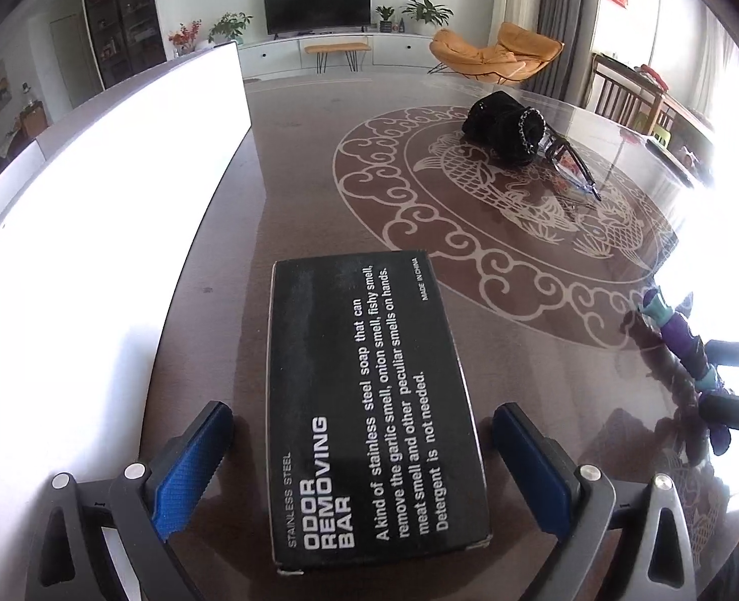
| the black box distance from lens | 8.0 cm |
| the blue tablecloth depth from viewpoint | Blue tablecloth not found |
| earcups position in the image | No earcups visible |
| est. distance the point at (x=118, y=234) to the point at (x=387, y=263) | 11.3 cm |
